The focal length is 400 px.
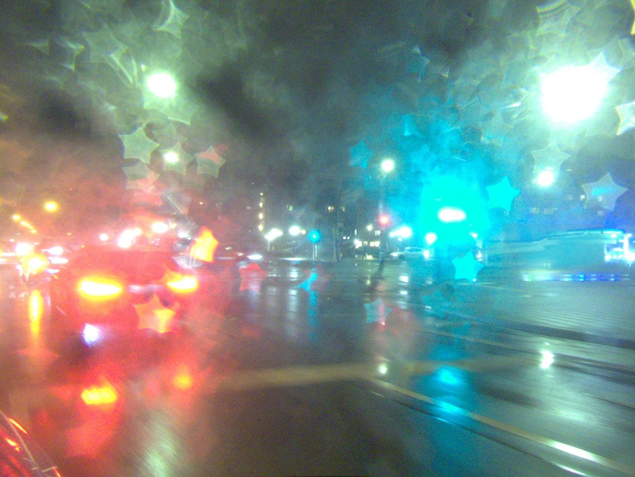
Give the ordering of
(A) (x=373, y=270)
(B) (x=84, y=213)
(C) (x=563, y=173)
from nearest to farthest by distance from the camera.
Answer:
(A) (x=373, y=270), (B) (x=84, y=213), (C) (x=563, y=173)

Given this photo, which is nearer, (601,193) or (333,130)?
(333,130)

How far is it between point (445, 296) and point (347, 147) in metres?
11.6

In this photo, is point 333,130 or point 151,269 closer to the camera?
point 333,130

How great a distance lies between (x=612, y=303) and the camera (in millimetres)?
9890

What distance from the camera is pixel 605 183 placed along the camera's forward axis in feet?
252

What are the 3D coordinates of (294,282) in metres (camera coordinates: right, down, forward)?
(-0.93, 1.75, 16.24)

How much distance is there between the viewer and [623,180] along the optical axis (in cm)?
7747

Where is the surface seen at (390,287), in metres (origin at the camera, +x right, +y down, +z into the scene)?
(2.83, 1.87, 15.28)

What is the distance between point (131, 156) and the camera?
52.4 meters

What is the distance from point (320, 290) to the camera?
13838mm

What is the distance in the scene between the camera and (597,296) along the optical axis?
455 inches

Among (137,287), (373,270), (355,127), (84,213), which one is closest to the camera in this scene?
(355,127)

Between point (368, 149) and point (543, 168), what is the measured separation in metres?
83.8

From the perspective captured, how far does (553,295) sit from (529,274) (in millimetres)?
6782

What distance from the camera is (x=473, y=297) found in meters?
12.1

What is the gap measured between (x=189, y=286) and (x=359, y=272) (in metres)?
16.0

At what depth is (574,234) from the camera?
74.4 meters

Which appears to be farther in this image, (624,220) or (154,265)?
(624,220)

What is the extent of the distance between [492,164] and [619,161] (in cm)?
8757

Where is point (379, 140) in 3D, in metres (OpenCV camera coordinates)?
(0.32, -0.49, 2.06)

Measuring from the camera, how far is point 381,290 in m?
14.5

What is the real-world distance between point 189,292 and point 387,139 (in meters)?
5.32
